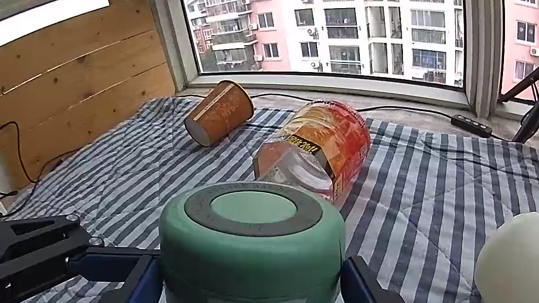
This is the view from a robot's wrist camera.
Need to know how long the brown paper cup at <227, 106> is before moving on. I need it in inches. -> Around 3.9 inches
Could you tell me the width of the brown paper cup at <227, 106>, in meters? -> Around 0.058 meters
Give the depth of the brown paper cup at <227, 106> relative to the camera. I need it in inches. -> Around 16.6 inches
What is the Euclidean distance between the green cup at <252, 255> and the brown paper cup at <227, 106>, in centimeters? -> Around 35.3 centimeters
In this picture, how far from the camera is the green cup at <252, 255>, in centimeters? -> Around 9.1 centimeters
